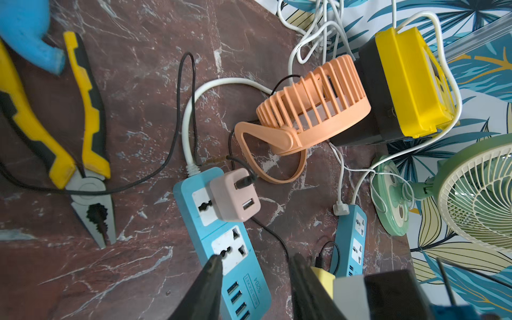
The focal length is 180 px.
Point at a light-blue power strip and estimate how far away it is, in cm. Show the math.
Location: (351, 231)
Opposite edges: (334, 240), (365, 242)
Apparent size = √((365 − 334)² + (242 − 240)²) = 31 px
Physical size ≈ 6.1 cm
Distance = focal length × physical size / apparent size = 180 × 6.1 / 31 = 35.4 cm
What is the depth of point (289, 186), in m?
0.301
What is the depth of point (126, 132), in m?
0.178
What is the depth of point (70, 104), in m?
0.157
